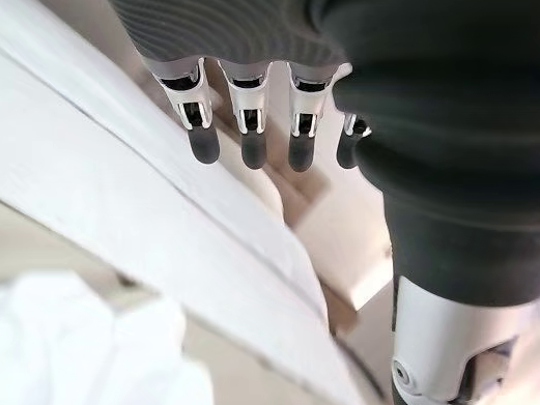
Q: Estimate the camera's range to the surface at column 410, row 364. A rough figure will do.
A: 0.09 metres
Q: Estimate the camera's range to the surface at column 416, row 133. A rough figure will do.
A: 0.06 metres
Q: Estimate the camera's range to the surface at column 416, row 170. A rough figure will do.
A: 0.06 metres
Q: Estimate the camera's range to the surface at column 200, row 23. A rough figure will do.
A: 0.08 metres
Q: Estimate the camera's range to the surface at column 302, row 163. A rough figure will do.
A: 0.20 metres
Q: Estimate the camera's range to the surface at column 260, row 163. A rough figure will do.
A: 0.21 metres
